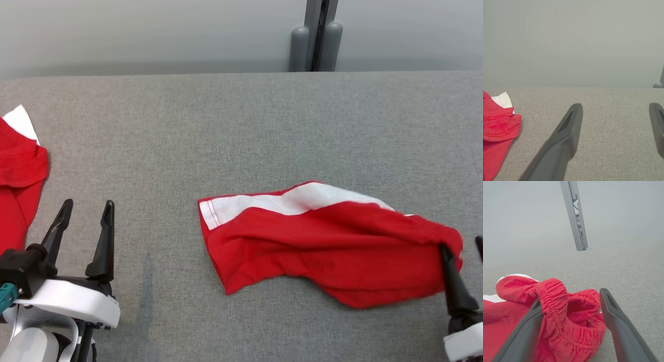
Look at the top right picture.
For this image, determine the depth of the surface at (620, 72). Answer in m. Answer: 0.680 m
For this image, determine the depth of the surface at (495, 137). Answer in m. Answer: 0.255 m
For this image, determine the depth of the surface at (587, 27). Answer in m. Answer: 0.614 m
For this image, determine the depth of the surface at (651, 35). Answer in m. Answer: 0.595 m
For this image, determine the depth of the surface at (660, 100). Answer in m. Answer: 0.347 m
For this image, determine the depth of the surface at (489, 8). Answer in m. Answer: 0.621 m
